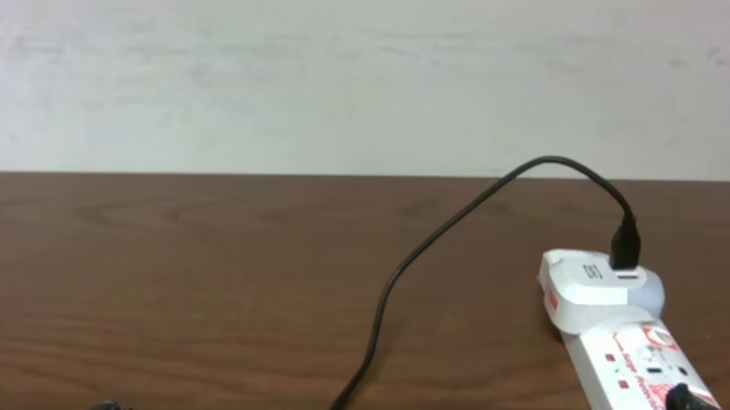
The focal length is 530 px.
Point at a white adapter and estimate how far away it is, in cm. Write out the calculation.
Pixel: (605, 303)
Endpoints: (584, 387), (678, 346)
Size in pixels = sqrt((678 - 584)**2 + (387 - 346)**2) = 103 px
True size ~ 6.0 cm
Distance = focal length * true size / size in pixels = 530 * 6.0 / 103 = 30.9 cm
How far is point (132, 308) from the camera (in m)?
0.404
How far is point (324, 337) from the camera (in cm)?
37.2
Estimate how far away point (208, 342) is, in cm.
36.9
